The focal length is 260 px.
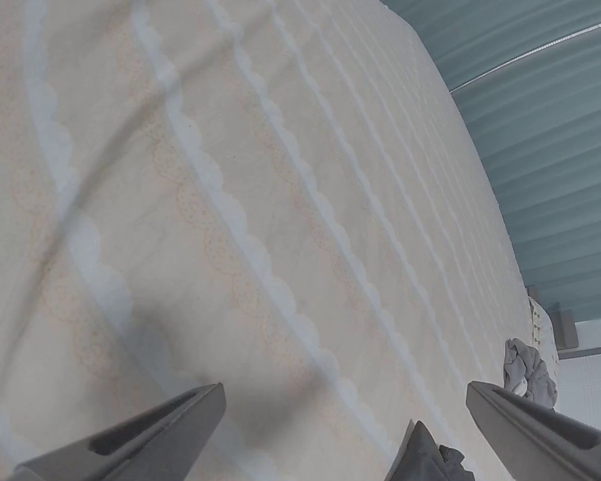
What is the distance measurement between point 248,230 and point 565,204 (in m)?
1.72

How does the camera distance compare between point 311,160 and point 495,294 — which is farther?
point 495,294

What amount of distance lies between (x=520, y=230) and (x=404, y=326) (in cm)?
157.9

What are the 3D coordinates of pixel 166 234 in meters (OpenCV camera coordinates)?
(-0.067, -0.004, 0.128)

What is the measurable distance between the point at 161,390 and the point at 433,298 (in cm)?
29.0

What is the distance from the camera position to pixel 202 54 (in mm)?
169

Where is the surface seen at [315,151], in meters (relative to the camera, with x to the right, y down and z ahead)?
(0.012, -0.076, 0.221)

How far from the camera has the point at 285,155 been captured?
197mm

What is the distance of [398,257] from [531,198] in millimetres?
1503

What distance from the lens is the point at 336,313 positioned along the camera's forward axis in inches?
7.28

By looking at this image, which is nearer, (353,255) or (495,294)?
(353,255)

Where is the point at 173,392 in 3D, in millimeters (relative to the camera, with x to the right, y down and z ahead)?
(-60, 68, 106)

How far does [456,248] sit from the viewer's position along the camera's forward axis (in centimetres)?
39.0

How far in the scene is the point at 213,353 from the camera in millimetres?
124

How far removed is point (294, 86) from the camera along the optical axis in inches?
8.95

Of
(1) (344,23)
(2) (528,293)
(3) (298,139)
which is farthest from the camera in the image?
(2) (528,293)

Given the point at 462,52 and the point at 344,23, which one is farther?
the point at 462,52

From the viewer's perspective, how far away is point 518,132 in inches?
41.89

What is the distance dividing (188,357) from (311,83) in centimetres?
25.6

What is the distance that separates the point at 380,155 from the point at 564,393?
1608 millimetres

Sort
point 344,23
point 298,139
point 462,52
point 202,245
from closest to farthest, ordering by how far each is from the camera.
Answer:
point 202,245, point 298,139, point 344,23, point 462,52

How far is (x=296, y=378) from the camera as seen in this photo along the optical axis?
0.15m

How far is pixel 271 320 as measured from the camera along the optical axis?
0.495 ft
